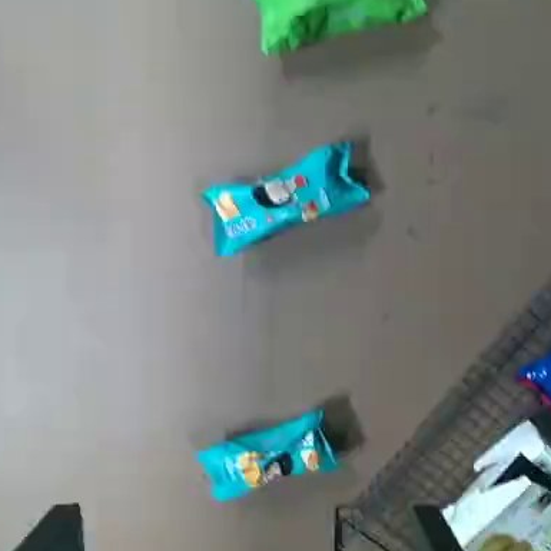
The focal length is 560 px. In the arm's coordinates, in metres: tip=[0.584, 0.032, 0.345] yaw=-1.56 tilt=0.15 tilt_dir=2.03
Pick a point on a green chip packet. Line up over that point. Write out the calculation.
Green chip packet: pixel (302, 9)
Going straight down, the gripper lands at: (324, 309)
Error right in the picture ~ -0.016 m
Error up in the picture ~ 0.231 m
Picture right, in the arm's axes = (cos(yaw), sin(yaw)) = (cos(-1.56), sin(-1.56)) = (0.011, -1.000)
Picture up, in the arm's axes = (-sin(yaw), cos(yaw)) = (1.000, 0.011)
Move = error right * picture right + error up * picture up = -0.016 * (0.011, -1.000) + 0.231 * (1.000, 0.011) = (0.231, 0.019) m
New position = tip + move = (0.584, 0.032) + (0.231, 0.019) = (0.815, 0.051) m
Distance to move = sqrt(0.231**2 + 0.019**2) = 0.232 m
Already lined up (within 0.02 m)? 0.232 >= 0.02, so no
